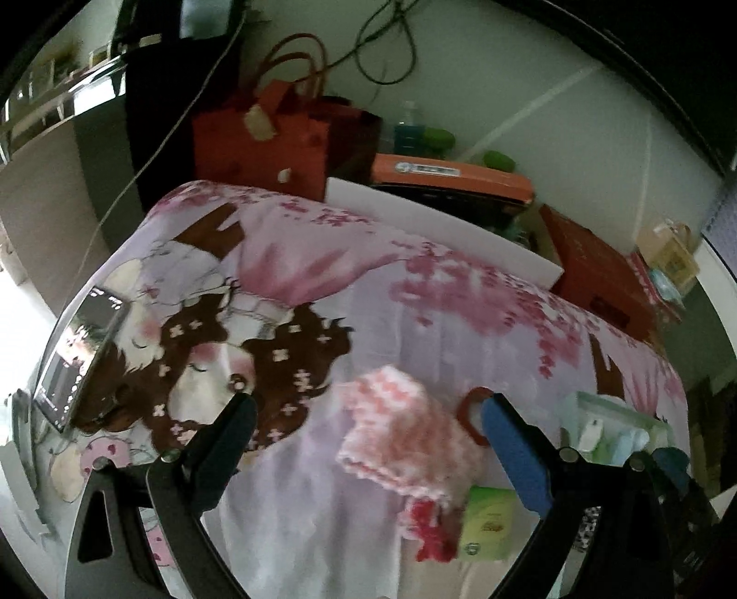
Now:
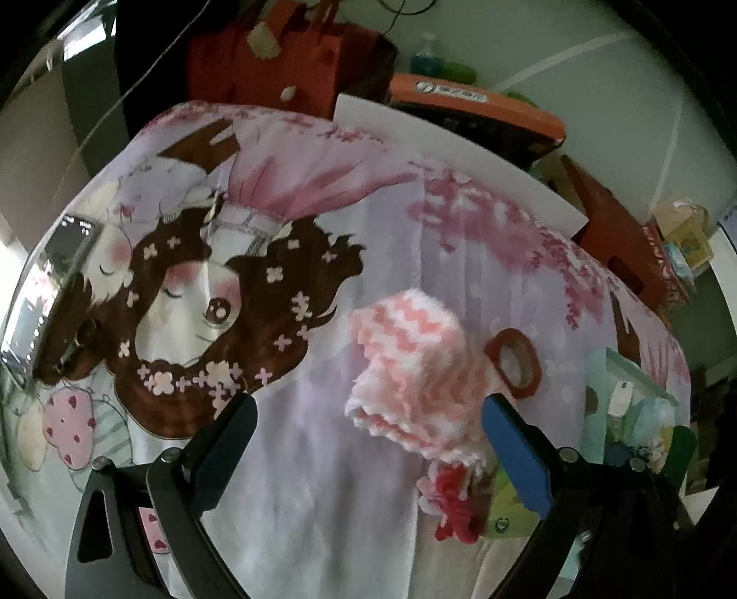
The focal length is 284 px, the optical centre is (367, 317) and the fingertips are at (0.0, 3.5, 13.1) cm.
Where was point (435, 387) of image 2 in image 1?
[405, 441]
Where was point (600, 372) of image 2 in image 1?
[572, 413]
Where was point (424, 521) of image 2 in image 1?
[406, 546]
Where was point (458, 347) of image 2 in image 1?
[421, 411]
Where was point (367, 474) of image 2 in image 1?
[358, 508]
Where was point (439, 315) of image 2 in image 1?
[406, 386]
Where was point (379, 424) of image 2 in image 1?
[363, 469]
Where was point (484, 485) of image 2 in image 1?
[456, 516]
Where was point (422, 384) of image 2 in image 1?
[391, 439]
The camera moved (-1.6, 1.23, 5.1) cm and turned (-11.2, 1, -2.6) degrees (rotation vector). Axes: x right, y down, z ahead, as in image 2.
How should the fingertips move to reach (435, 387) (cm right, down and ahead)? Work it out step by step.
Same point in image 1: (405, 441)
Lens distortion: small
Without the rotation = (405, 441) rotated by (11.2, -1, 2.6) degrees = (394, 381)
Parallax in x = 394 − 435 = -41 px
Pixels from centre = 394 − 367 = 27 px
Depth = (focal length × move right − pixels from centre × move ahead) / parallax = (284 × (-1.6) − 27 × 5.1) / (-41) = (-454.4 − 137.7) / (-41) = -592.1 / (-41) = 14.4 cm
Right of the camera ≈ 3.6 cm
Down from the camera ≈ 3.7 cm
From the fingertips = (right, down, depth) − fingertips = (3.6, 3.7, 14.4) − (0.0, 3.5, 13.1) = (3.6, 0.2, 1.3) cm
If I closed now, would that point be between the fingertips? maybe
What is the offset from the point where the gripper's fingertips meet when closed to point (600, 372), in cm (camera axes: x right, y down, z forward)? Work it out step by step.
Same point in image 1: (572, 413)
Lens distortion: too large to triangulate
Estimated depth ≈ 20.5 cm
Right of the camera ≈ 23.0 cm
Down from the camera ≈ 5.4 cm
From the fingertips = (right, down, depth) − fingertips = (23.0, 5.4, 20.5) − (0.0, 3.5, 13.1) = (23.0, 1.9, 7.4) cm
If I closed now, would that point be between the fingertips? no
